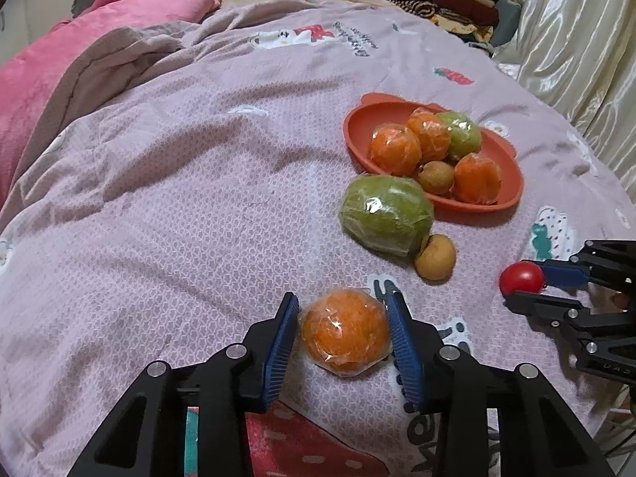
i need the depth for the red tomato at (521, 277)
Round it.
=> About 6 inches.
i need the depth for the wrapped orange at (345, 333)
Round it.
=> 4 inches, roughly.
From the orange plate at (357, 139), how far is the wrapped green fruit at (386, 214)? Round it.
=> They're about 4 inches apart.
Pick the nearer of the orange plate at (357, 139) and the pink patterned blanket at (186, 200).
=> The pink patterned blanket is in front.
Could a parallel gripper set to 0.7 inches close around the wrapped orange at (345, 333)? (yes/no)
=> No.
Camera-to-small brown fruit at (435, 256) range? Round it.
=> Approximately 6 inches.
